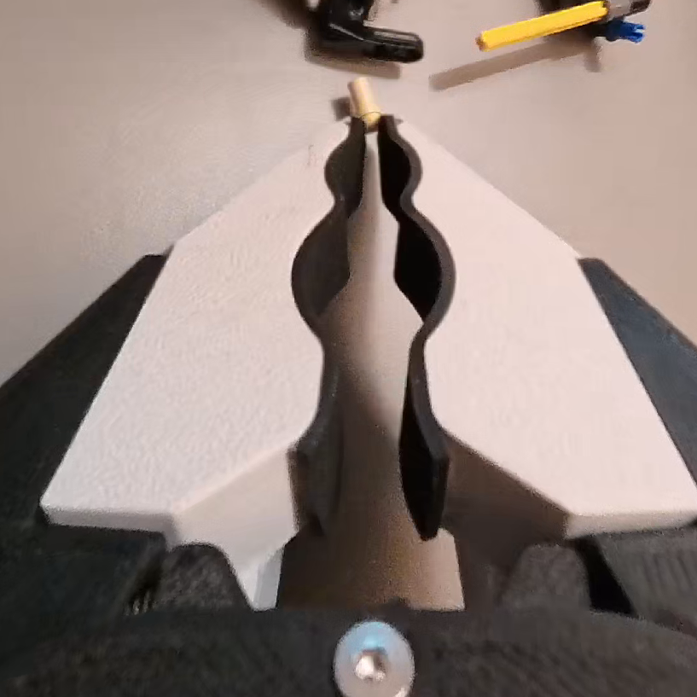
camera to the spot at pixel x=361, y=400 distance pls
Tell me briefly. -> 15.0 centimeters.
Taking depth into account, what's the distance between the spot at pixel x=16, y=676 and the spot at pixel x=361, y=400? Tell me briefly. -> ~9.8 centimeters
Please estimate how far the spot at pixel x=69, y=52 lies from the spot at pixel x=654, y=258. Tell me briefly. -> It's about 15.2 centimeters.
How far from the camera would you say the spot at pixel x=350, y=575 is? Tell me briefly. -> I'd estimate 14.7 centimeters.
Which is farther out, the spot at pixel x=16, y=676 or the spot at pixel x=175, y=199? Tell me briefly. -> It would be the spot at pixel x=175, y=199.
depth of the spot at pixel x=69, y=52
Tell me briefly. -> It's roughly 13.1 centimeters from the lens.
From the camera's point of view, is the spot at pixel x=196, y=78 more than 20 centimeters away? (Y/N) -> N.
